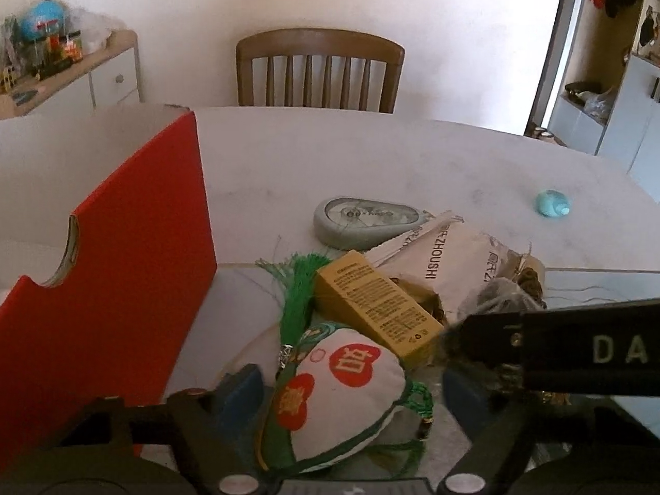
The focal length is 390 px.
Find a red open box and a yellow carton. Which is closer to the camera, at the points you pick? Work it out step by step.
Red open box: at (99, 265), depth ≈ 10.7 cm
Yellow carton: at (377, 306), depth ≈ 17.8 cm
Depths: 10.7 < 17.8
Closer: red open box
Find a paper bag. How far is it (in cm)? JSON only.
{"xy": [460, 260], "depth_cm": 20.2}
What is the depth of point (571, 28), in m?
1.96
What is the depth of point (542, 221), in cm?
30.6
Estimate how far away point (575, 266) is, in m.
0.27
